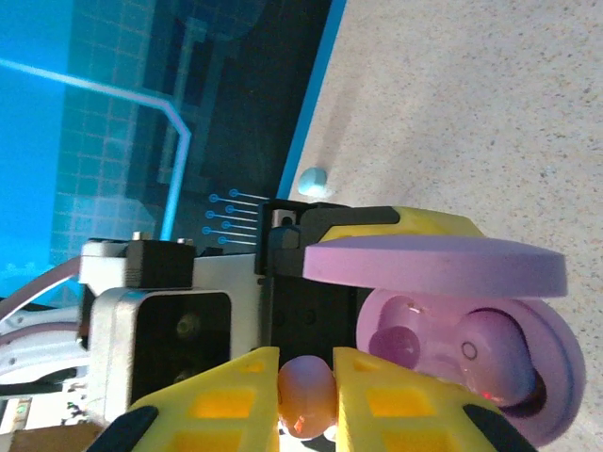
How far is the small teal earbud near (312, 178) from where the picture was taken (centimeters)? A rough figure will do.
63 cm

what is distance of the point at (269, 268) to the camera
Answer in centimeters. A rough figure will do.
15 cm

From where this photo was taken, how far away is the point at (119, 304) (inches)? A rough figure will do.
4 in

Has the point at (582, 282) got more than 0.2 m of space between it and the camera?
yep

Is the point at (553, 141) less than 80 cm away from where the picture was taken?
yep

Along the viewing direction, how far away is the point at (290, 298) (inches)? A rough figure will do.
6 in

